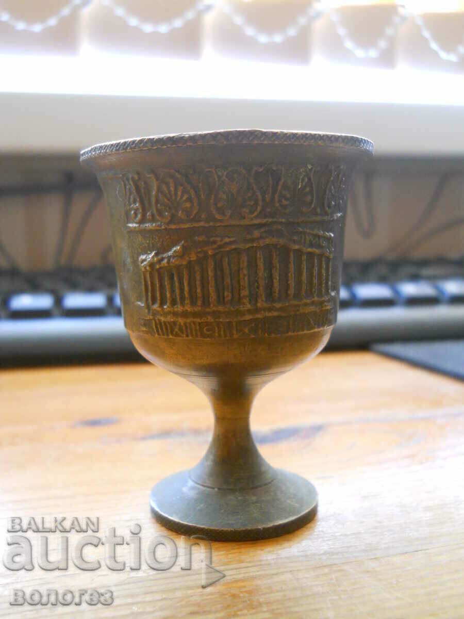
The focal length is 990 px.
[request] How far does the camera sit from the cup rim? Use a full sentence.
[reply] The cup rim has a depth from the camera of 0.182 m.
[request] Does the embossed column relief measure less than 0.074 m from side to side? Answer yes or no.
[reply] yes
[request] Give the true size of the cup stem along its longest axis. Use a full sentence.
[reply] The real-world length of the cup stem comes to approximately 0.023 m.
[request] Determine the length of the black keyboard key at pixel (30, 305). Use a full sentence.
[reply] The longest measurement of the black keyboard key at pixel (30, 305) is around 0.017 m.
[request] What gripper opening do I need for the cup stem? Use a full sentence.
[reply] To grasp the cup stem, the gripper must open about 0.009 m.
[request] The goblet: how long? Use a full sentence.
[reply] In real life, the goblet is about 0.080 m long.
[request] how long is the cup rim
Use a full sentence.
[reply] At full length, the cup rim measures close to 0.054 m.
